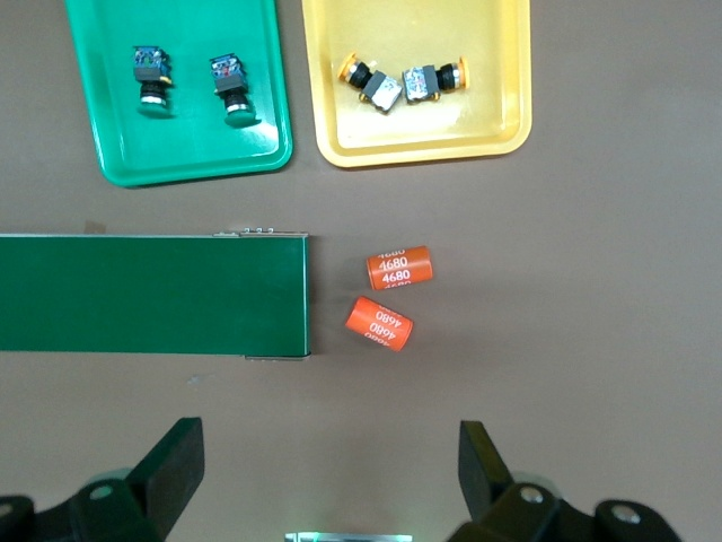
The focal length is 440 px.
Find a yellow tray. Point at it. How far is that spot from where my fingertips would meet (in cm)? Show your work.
Where the fingertips would meet: at (335, 431), depth ≈ 16.4 cm
Yellow tray: at (429, 136), depth ≈ 56.2 cm
Forward = object depth - fingertip depth = 56.2 - 16.4 = 39.8 cm
Right of the fingertips ≈ 9.5 cm
Down from the fingertips ≈ -23.6 cm
Straight-line distance = √(forward² + right² + down²) = √(39.8² + 9.5² + (-23.6)²) = 47.2 cm
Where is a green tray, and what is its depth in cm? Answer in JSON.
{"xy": [182, 153], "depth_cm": 57.5}
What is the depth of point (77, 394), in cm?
64.3
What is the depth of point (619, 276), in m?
0.586
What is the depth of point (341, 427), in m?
0.640
